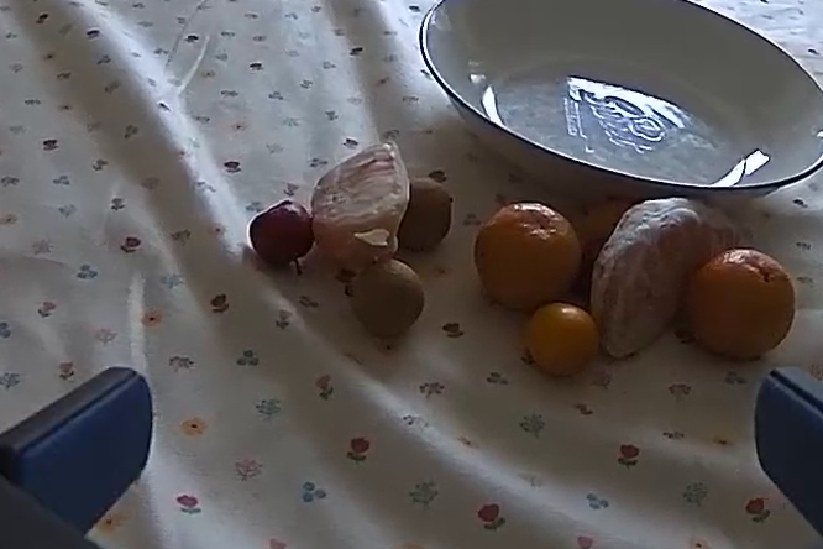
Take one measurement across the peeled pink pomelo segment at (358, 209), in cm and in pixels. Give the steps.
Real size ≈ 3.6 cm
Endpoints: (315, 229), (409, 188)
Size in pixels = √((409 - 315)² + (229 - 188)²) = 103 px
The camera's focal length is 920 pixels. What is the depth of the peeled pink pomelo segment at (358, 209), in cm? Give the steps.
Depth = focal length × real size / size in pixels = 920 × 3.6 / 103 = 32.2 cm
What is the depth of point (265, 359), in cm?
29.2
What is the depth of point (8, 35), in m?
0.441
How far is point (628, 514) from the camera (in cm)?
26.2
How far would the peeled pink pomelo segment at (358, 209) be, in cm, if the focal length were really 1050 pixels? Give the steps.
Depth = focal length × real size / size in pixels = 1050 × 3.6 / 103 = 36.7 cm
